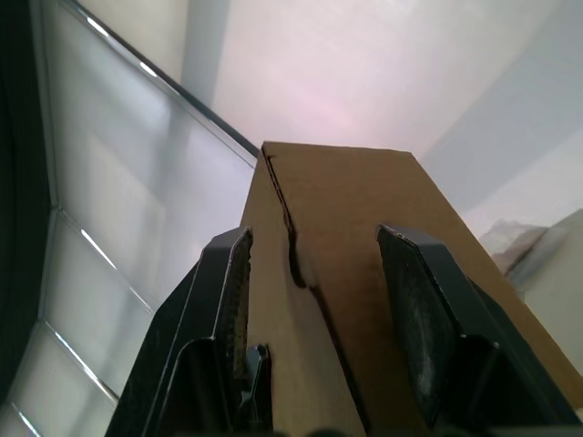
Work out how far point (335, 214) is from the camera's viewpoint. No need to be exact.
4 inches
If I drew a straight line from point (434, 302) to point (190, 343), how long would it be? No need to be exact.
2 inches
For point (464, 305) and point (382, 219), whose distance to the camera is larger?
point (382, 219)
